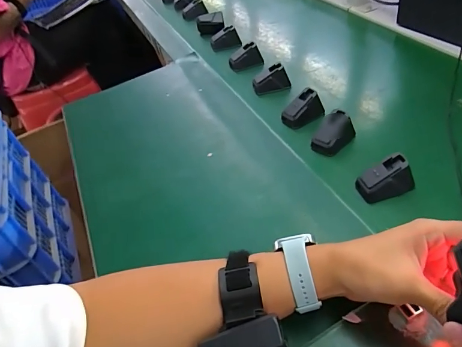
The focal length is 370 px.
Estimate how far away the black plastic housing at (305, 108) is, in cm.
58.7
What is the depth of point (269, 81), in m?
0.653
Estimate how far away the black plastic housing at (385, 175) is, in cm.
45.7
